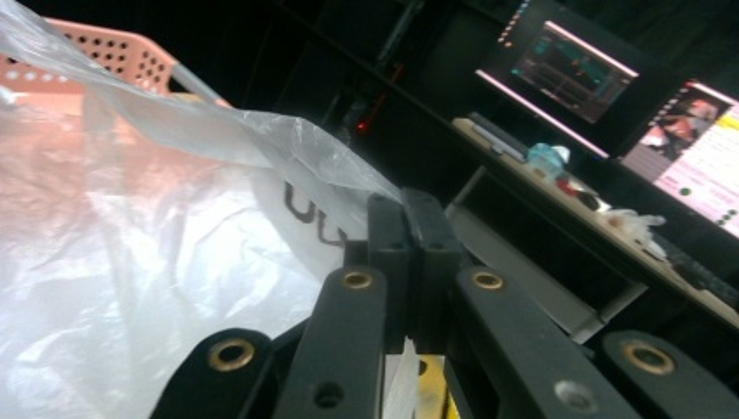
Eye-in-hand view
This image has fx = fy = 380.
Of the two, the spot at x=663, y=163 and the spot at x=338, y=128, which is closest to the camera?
Between the spot at x=663, y=163 and the spot at x=338, y=128, the one that comes first in depth is the spot at x=663, y=163.
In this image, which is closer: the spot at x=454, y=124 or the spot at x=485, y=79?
Of the spot at x=454, y=124 and the spot at x=485, y=79, nearest the camera position is the spot at x=454, y=124.
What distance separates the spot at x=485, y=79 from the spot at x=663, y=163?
The estimated distance from the spot at x=663, y=163 to the spot at x=485, y=79 is 2.3 ft.
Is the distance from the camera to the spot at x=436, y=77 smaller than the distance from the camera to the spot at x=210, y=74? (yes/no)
No.
